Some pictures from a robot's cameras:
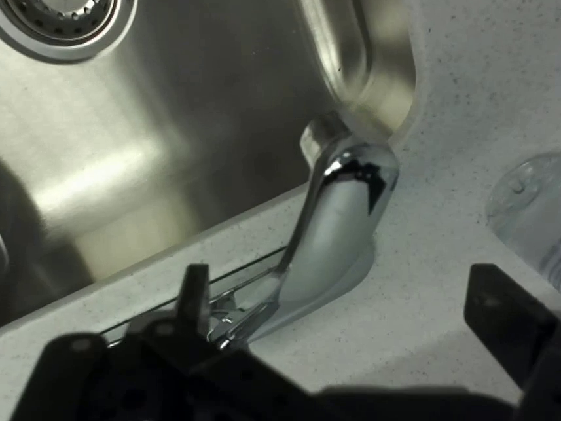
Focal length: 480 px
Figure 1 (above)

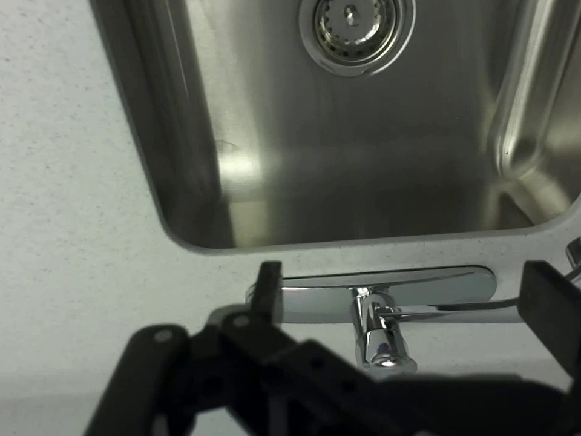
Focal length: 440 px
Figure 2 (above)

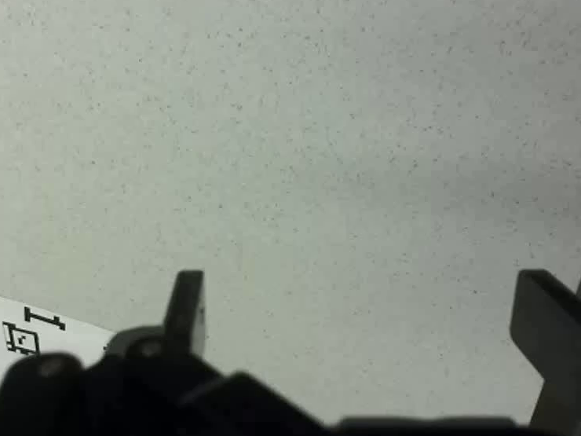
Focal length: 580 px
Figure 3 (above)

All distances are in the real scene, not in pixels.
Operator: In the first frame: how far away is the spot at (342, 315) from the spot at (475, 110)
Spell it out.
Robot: nineteen centimetres
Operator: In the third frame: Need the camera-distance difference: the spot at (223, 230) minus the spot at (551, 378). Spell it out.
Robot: twenty-nine centimetres
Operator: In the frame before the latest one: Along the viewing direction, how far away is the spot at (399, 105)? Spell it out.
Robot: fifty centimetres
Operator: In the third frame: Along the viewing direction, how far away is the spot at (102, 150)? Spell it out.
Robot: forty-two centimetres
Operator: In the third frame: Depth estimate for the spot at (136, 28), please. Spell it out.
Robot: thirty-seven centimetres
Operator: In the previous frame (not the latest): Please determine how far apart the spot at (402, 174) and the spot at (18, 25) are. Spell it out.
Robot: forty centimetres
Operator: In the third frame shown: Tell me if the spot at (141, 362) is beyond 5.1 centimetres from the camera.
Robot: yes
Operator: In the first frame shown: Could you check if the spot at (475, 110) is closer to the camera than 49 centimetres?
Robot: yes
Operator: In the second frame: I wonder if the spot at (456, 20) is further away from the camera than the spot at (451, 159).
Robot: no
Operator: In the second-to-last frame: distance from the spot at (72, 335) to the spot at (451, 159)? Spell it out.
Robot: forty-eight centimetres
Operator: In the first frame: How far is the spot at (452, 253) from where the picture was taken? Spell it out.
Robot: thirty-nine centimetres
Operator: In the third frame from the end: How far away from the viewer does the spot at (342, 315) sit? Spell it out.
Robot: forty centimetres
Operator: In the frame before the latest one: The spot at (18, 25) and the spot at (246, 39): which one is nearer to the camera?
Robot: the spot at (18, 25)
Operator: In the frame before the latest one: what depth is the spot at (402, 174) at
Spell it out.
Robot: fifty-four centimetres
